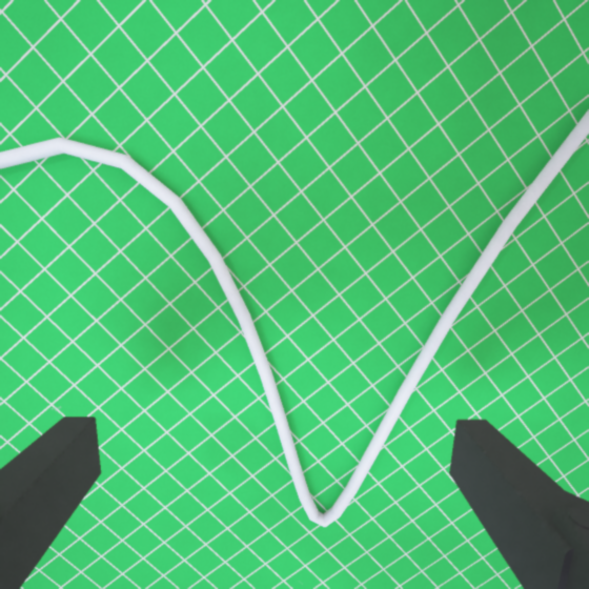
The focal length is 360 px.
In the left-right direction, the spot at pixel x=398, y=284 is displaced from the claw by 4 cm to the right.
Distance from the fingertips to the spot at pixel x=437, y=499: 9 cm.
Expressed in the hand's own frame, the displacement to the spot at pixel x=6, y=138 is 9 cm to the left, 9 cm up and 3 cm forward.
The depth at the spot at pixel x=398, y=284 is 13 cm.
